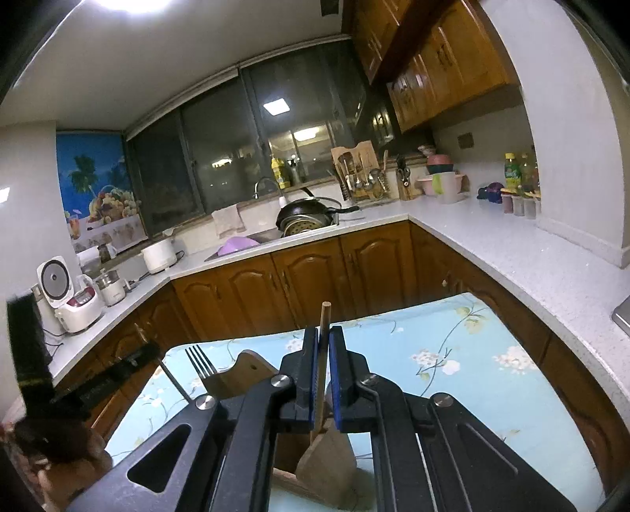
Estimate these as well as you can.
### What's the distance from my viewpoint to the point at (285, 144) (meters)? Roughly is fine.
1.65m or so.

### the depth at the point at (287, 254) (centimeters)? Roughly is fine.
Estimated at 121cm.

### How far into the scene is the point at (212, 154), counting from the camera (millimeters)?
1696mm.

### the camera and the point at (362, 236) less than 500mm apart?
no

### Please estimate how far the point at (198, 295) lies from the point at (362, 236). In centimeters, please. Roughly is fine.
Estimated: 101cm.

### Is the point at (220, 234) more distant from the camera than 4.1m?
no

